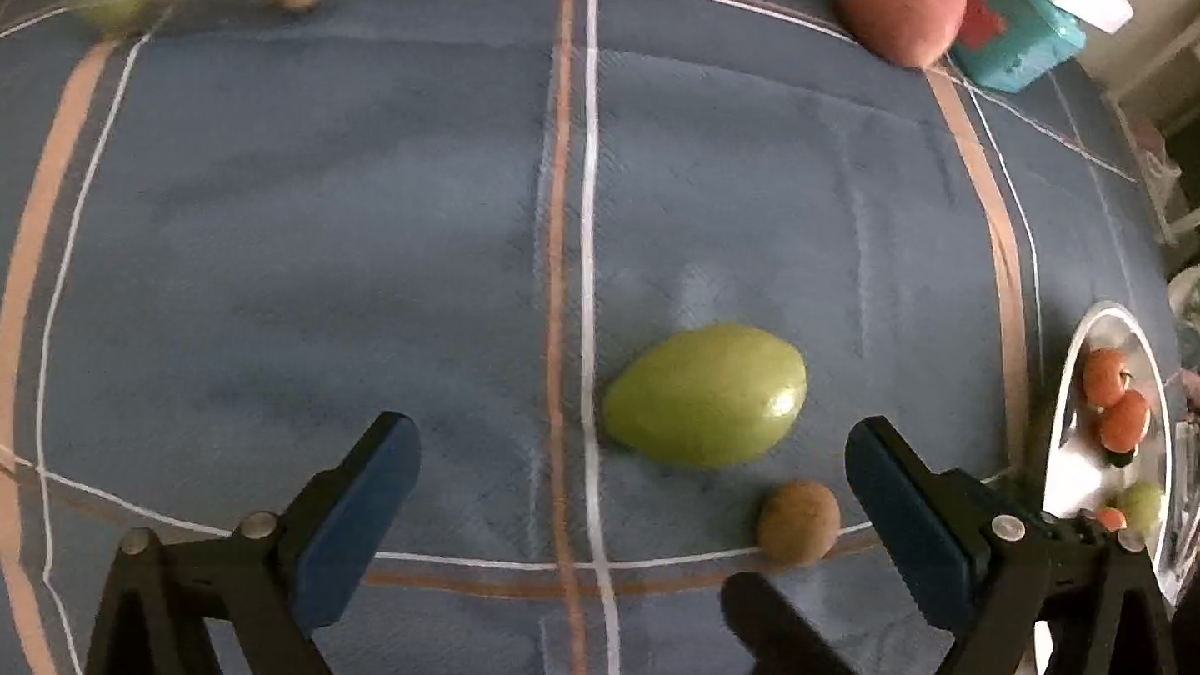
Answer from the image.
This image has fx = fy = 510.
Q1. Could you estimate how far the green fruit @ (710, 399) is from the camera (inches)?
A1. The depth is 4.6 in.

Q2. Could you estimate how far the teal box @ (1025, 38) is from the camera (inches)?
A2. The depth is 8.6 in.

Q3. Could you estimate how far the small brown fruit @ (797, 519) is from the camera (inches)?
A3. The depth is 4.9 in.

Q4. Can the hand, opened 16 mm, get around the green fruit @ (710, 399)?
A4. nope

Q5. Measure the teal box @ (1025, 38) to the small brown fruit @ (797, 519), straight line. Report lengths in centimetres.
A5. Around 30.1 cm, point to point.

